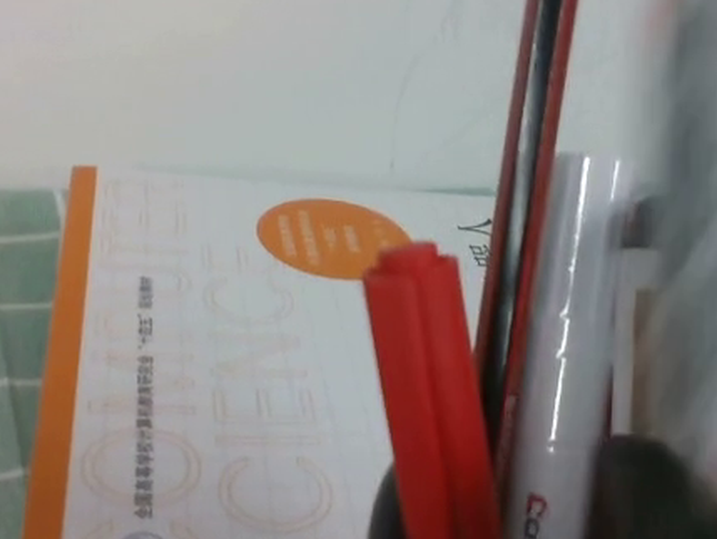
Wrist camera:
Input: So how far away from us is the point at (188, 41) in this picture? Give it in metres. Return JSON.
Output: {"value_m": 0.384}
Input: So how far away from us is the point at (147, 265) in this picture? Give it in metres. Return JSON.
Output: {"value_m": 0.308}
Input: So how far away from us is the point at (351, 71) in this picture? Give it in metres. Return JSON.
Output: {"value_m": 0.414}
